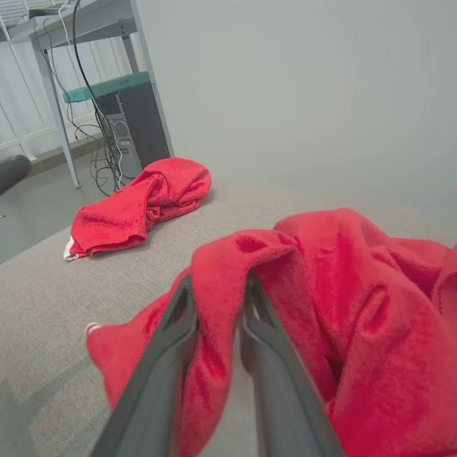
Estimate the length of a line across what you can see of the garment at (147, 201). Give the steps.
Real span ~ 24.9 cm
Endpoints: (63, 256), (203, 166)
Span in pixels = sqrt((203 - 63)**2 + (256 - 166)**2) = 166 px
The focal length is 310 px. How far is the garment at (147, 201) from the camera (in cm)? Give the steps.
Depth = focal length * real span / span in pixels = 310 * 24.9 / 166 = 46.5 cm
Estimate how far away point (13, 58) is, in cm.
216.8
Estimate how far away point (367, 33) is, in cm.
53.0
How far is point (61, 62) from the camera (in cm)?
225.8
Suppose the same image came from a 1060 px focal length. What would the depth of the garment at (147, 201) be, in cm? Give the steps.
Depth = focal length * real span / span in pixels = 1060 * 24.9 / 166 = 159.0 cm
